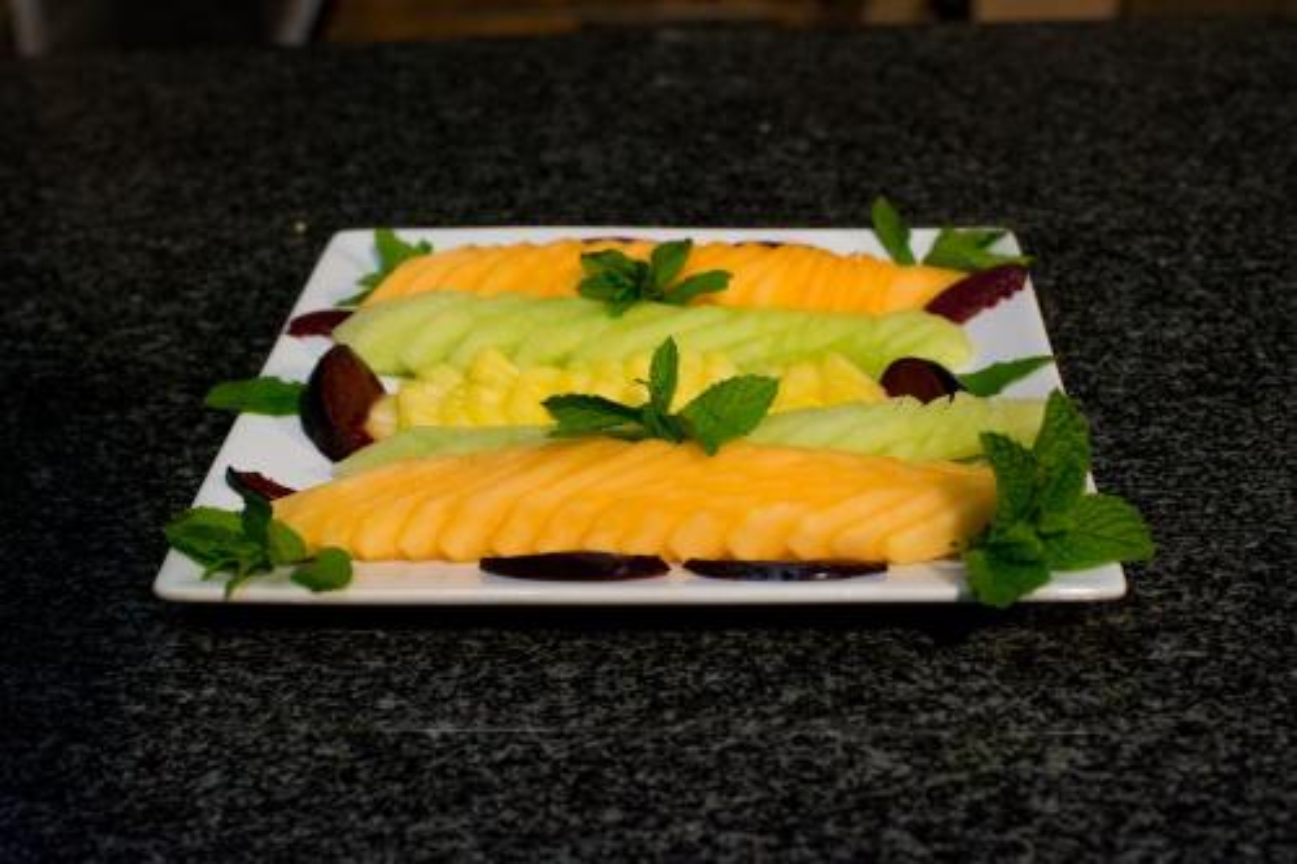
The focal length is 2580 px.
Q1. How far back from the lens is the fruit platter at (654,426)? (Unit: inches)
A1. 34.6 in

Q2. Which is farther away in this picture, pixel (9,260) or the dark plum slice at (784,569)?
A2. Pixel (9,260)

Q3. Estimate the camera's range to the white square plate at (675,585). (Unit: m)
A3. 0.820 m

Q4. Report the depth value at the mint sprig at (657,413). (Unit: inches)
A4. 34.6 in

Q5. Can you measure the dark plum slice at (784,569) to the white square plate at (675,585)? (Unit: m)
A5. 0.035 m

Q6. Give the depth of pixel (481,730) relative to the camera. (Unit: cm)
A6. 80.6 cm

